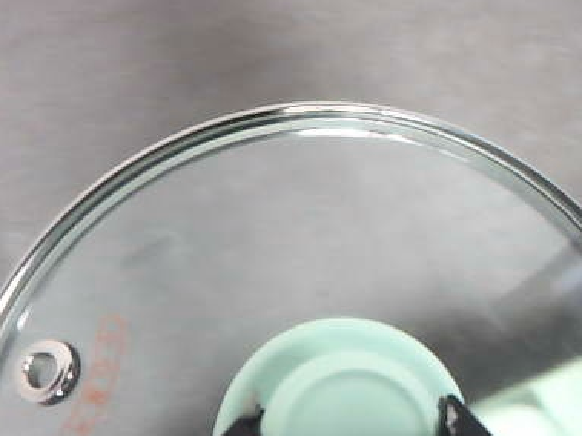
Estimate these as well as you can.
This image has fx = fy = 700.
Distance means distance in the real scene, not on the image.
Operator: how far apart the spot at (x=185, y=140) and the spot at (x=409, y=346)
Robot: 7.4 centimeters
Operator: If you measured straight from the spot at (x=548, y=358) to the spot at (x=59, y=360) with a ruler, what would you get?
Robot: 28.8 centimeters
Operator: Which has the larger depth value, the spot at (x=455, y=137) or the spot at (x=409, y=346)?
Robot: the spot at (x=455, y=137)
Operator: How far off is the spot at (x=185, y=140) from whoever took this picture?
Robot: 16.2 centimeters
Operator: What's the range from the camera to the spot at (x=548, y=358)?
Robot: 36.4 centimeters
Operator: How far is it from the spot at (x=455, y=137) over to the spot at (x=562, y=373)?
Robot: 16.3 centimeters
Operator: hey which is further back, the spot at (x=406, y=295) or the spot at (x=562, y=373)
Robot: the spot at (x=406, y=295)
